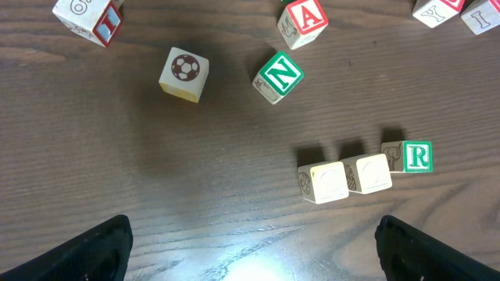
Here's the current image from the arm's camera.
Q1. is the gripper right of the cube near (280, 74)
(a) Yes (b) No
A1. b

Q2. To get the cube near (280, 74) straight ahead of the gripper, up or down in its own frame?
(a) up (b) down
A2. a

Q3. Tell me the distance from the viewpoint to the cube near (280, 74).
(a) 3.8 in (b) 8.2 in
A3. b

